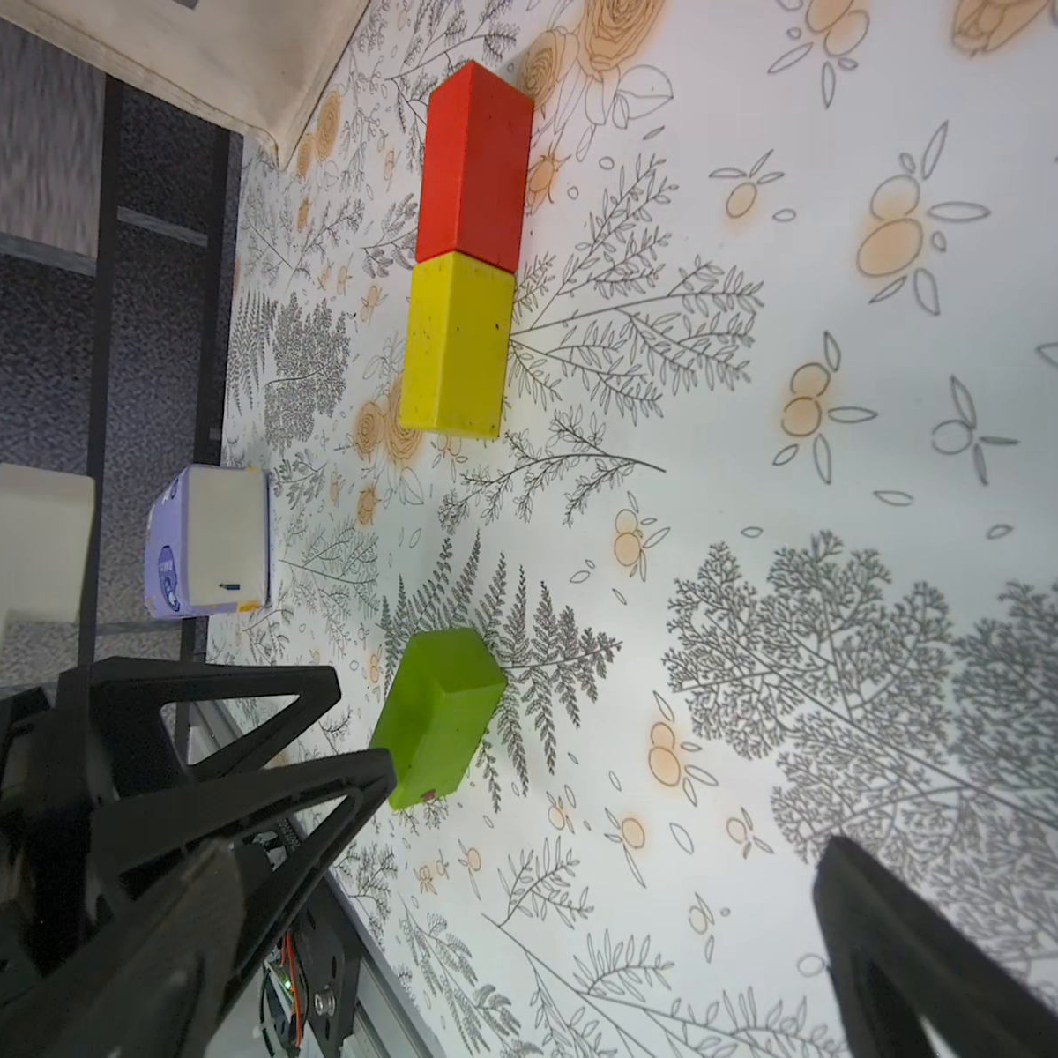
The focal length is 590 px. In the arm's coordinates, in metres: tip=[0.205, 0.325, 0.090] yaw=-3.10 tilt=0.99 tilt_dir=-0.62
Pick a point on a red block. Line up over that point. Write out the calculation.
Red block: at (477, 165)
Going straight down, the gripper lands at: (773, 772)
Gap right in the image ≈ -0.090 m
Gap up in the image ≈ 0.180 m
Image right, in the arm's axes = (cos(yaw), sin(yaw)) = (cos(-3.10), sin(-3.10)) = (-0.999, -0.042)
Image up, in the arm's axes = (-sin(yaw), cos(yaw)) = (0.042, -0.999)
Move = gap right * image right + gap up * image up = -0.090 * (-0.999, -0.042) + 0.180 * (0.042, -0.999) = (0.097, -0.176) m
New position = tip + move = (0.205, 0.325) + (0.097, -0.176) = (0.302, 0.149) m
Length of the move = sqrt(0.097^2 + (-0.176)^2) = 0.201 m
Lined up to begin with (within 0.02 m)? 0.201 >= 0.02, so no
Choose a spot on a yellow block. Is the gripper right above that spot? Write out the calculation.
Yellow block: at (455, 346)
Going straight down, the gripper lands at: (773, 772)
Gap right in the image ≈ -0.102 m
Gap up in the image ≈ 0.122 m
Image right, in the arm's axes = (cos(yaw), sin(yaw)) = (cos(-3.10), sin(-3.10)) = (-0.999, -0.042)
Image up, in the arm's axes = (-sin(yaw), cos(yaw)) = (0.042, -0.999)
Move = gap right * image right + gap up * image up = -0.102 * (-0.999, -0.042) + 0.122 * (0.042, -0.999) = (0.107, -0.118) m
New position = tip + move = (0.205, 0.325) + (0.107, -0.118) = (0.312, 0.207) m
Length of the move = sqrt(0.107^2 + (-0.118)^2) = 0.159 m
Lined up (within 0.02 m)? 0.159 >= 0.02, so no
